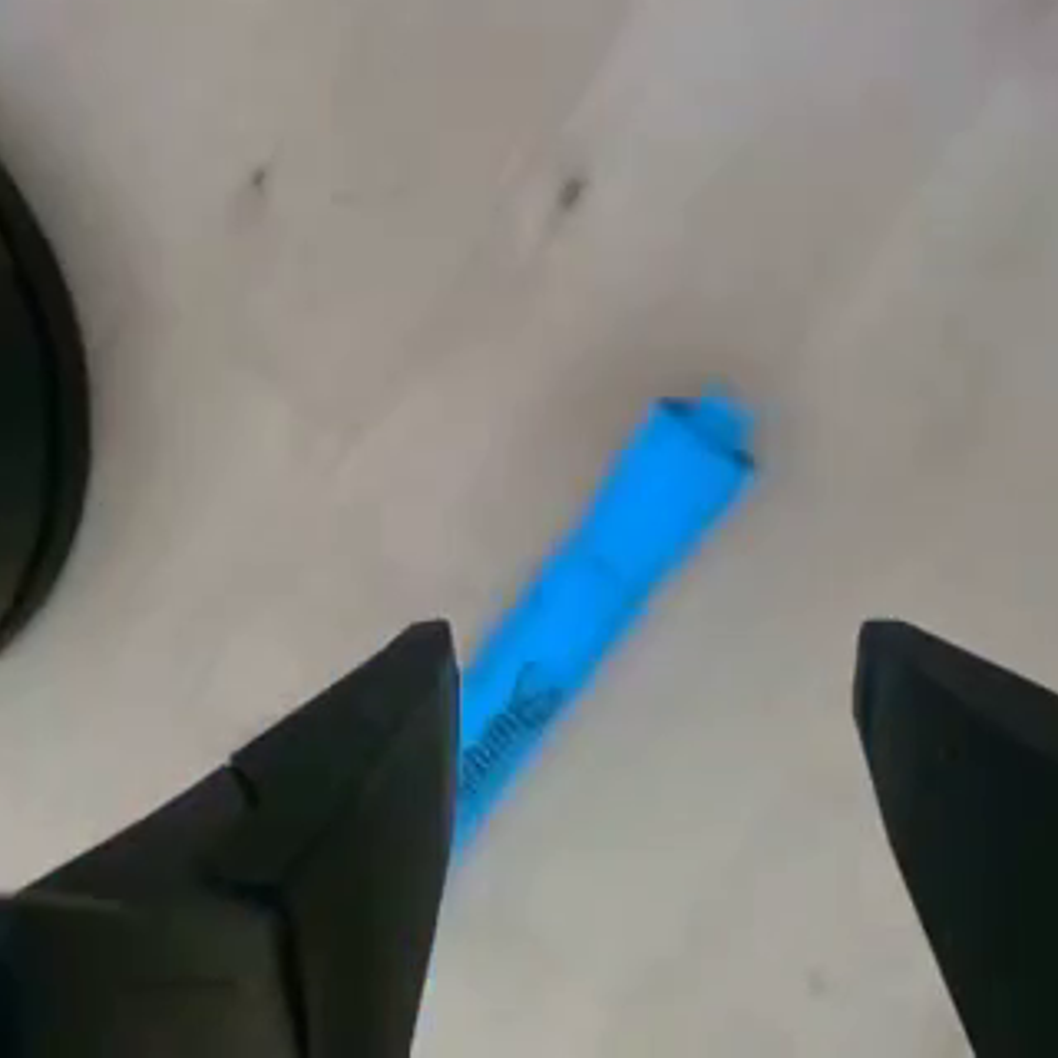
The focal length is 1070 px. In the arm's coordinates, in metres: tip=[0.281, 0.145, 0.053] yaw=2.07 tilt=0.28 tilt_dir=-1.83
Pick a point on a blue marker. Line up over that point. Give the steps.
Blue marker: at (603, 590)
Going straight down, the gripper lands at: (690, 551)
Gap right in the picture ≈ -0.012 m
Gap up in the picture ≈ -0.006 m
Picture right, in the arm's axes = (cos(yaw), sin(yaw)) = (cos(2.07), sin(2.07)) = (-0.479, 0.878)
Picture up, in the arm's axes = (-sin(yaw), cos(yaw)) = (-0.878, -0.479)
Move = gap right × picture right + gap up × picture up = -0.012 × (-0.479, 0.878) + (-0.006) × (-0.878, -0.479) = (0.011, -0.008) m
Target = tip + move = (0.281, 0.145) + (0.011, -0.008) = (0.292, 0.137) m
Distance to move = √(0.011² + (-0.008)²) = 0.014 m
Lined up before moving (within 0.02 m)? 0.014 < 0.02, so yes
